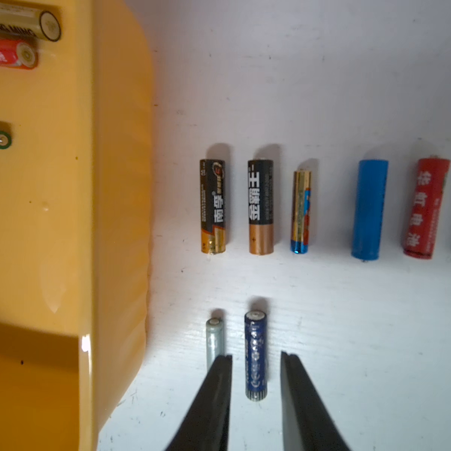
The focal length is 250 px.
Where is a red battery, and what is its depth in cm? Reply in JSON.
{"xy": [419, 240], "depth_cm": 12.7}
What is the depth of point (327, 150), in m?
0.137
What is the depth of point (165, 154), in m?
0.147
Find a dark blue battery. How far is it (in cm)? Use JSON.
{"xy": [371, 168], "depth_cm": 12.5}
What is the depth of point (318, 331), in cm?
15.1
